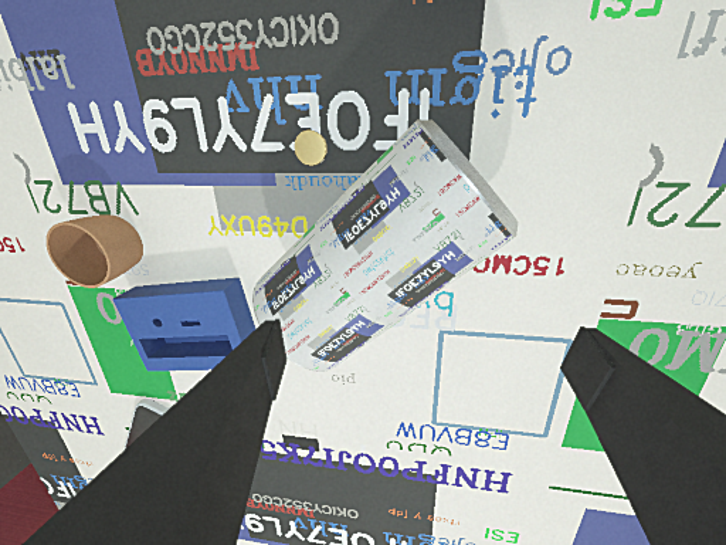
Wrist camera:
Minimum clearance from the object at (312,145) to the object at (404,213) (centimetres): 3.0
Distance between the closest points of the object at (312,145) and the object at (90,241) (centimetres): 12.6
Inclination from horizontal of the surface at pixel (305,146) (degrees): 0
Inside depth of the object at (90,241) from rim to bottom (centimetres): 2.8
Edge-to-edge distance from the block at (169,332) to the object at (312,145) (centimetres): 9.1
